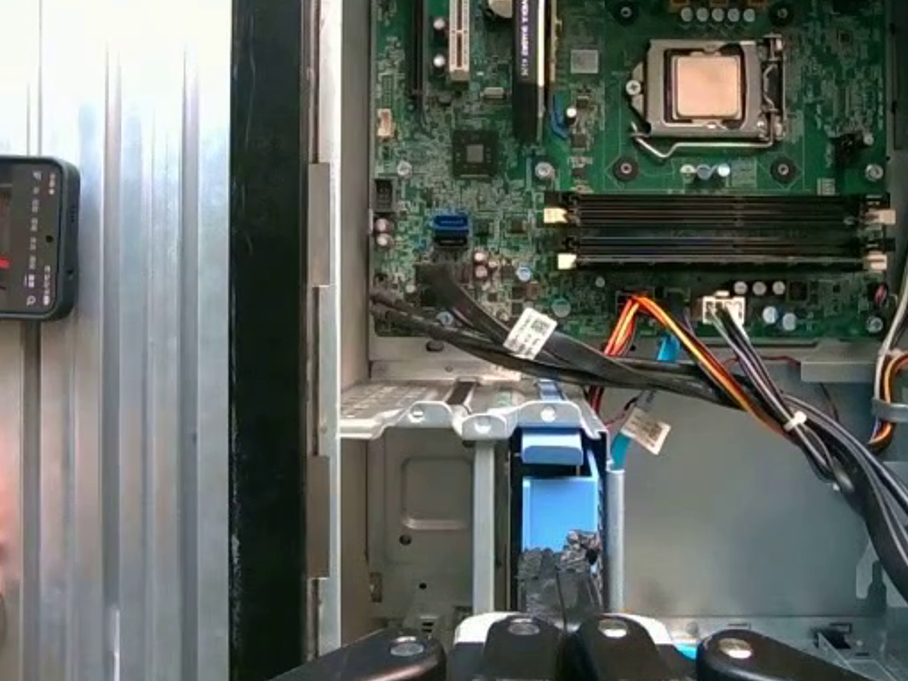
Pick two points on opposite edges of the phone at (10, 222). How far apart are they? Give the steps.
True span ≈ 7.9 cm
Edge pixels: (10, 155), (10, 318)
Span in pixels = 318 - 155 = 163 px
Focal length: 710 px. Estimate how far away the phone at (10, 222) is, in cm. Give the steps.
Depth = focal length * true span / span in pixels = 710 * 7.9 / 163 = 34.4 cm
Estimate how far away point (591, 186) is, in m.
0.33
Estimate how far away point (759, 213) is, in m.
0.33
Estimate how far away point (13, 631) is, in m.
0.35
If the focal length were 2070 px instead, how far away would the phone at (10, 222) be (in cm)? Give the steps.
Depth = focal length * true span / span in pixels = 2070 * 7.9 / 163 = 100.3 cm
